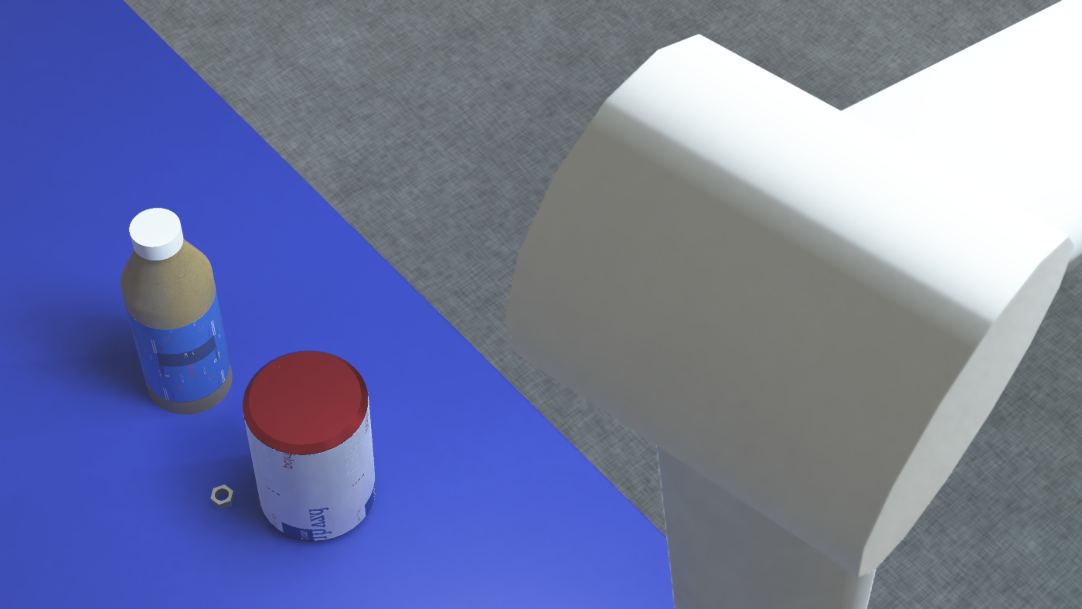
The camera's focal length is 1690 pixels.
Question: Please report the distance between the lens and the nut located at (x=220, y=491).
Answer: 1.080 m.

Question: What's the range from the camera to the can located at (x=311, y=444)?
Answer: 0.979 m.

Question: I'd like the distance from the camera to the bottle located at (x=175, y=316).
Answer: 1.034 m.

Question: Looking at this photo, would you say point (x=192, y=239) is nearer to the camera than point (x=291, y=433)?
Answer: No.

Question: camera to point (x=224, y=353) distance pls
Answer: 1.104 m.

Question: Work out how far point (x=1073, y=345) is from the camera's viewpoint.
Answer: 2.300 m.

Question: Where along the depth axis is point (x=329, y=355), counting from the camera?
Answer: 1.017 m.

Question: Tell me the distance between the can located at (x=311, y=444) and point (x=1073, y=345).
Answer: 1.575 m.

